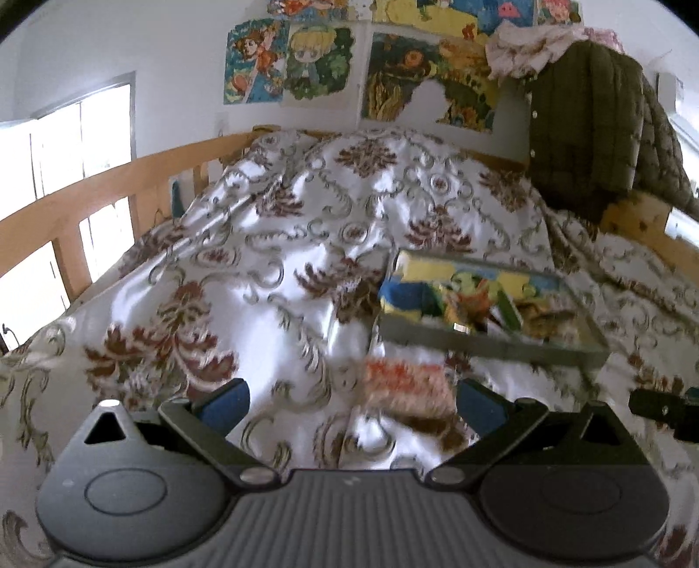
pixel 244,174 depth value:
69.2 cm
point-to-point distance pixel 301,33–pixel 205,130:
55.5 cm
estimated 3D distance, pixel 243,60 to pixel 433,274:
113.0 cm
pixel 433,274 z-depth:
58.1 cm
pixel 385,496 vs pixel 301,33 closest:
pixel 385,496
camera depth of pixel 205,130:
110.1 cm
